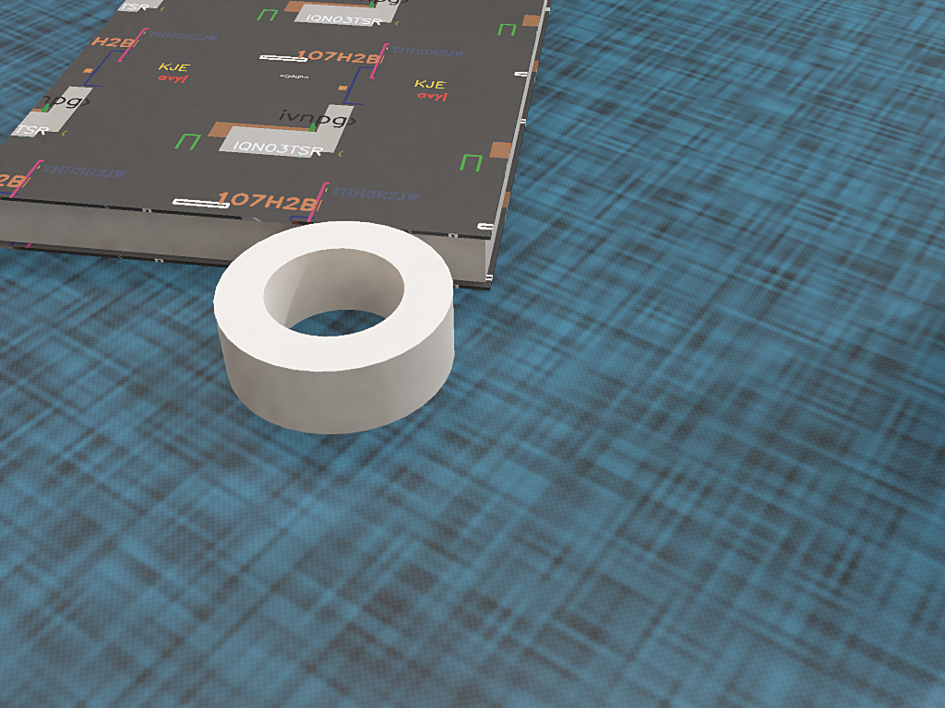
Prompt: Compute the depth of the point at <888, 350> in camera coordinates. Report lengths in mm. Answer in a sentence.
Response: The depth is 267 mm.

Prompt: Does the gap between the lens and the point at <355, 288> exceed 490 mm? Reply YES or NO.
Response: NO

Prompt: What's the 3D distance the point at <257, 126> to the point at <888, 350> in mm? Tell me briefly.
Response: Best guess: 176 mm.

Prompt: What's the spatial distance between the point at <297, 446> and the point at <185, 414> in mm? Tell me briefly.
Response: ~28 mm

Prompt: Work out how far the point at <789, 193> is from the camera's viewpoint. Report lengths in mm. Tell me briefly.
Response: Depth: 317 mm.

